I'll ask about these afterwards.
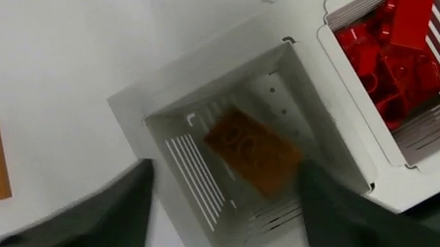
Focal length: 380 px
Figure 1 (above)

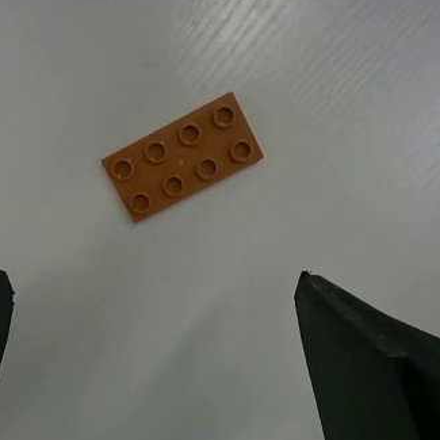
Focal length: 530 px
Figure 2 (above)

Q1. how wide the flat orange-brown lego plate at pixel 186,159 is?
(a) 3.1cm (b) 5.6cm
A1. (a)

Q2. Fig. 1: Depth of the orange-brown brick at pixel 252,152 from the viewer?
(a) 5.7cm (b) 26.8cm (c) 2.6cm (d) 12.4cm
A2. (b)

